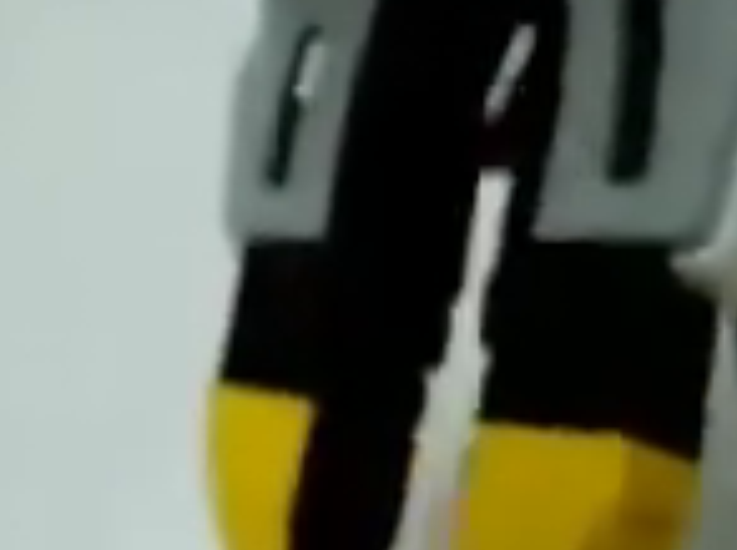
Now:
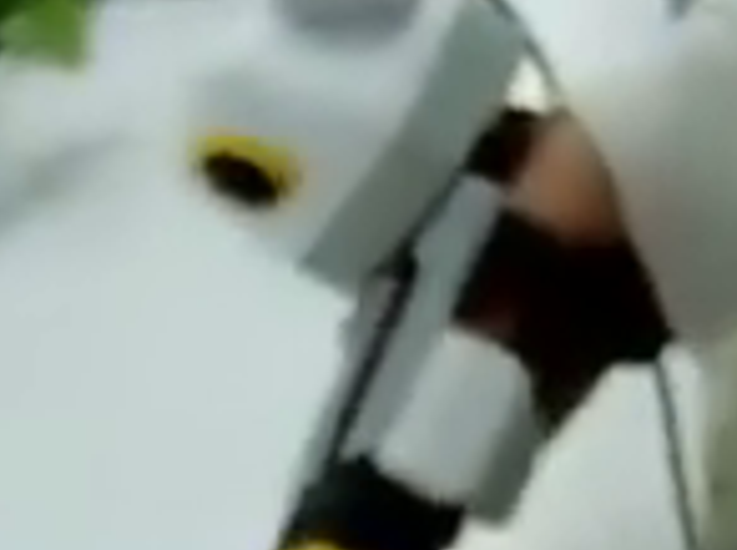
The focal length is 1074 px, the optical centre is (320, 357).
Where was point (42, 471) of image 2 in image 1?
out of view
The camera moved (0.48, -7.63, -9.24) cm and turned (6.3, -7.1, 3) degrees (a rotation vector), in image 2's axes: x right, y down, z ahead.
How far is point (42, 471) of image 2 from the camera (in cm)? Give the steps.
Same point in image 1: out of view, so can't triangulate
Depth ~ 49.9 cm
